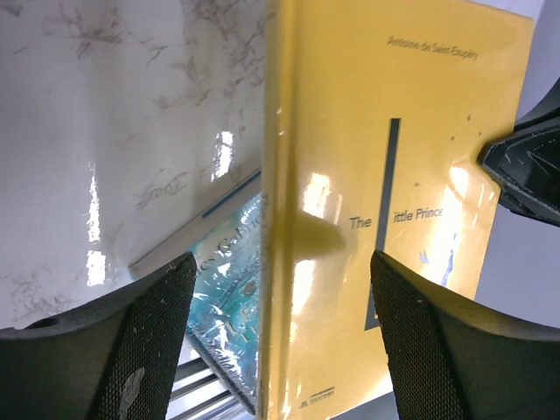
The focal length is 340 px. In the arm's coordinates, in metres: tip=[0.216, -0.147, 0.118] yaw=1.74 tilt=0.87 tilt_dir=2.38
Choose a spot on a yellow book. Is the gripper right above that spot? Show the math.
Yellow book: at (389, 94)
Spot straight below the gripper: (281, 253)
Error right in the picture ≈ 0.051 m
Error up in the picture ≈ 0.064 m
Picture right, in the arm's axes = (cos(yaw), sin(yaw)) = (cos(1.74), sin(1.74)) = (-0.168, 0.986)
Picture up, in the arm's axes = (-sin(yaw), cos(yaw)) = (-0.986, -0.168)
Move = error right × picture right + error up × picture up = 0.051 × (-0.168, 0.986) + 0.064 × (-0.986, -0.168) = (-0.072, 0.040) m
Target = tip + move = (0.216, -0.147) + (-0.072, 0.040) = (0.144, -0.107) m
Length of the move = √((-0.072)² + 0.040²) = 0.082 m
Lined up (within 0.02 m)? 0.082 ≥ 0.02, so no
